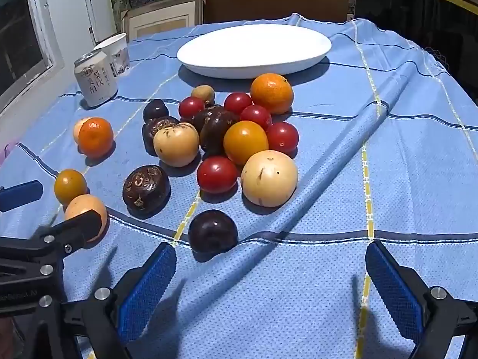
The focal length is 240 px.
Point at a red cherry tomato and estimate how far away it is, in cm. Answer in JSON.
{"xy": [216, 174], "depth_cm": 17.0}
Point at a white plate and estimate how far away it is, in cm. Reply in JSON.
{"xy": [243, 52], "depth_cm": 38.3}
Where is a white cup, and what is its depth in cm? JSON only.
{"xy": [114, 46], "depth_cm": 31.8}
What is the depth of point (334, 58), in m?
0.374
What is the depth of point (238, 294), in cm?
13.2
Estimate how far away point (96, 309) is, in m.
0.052
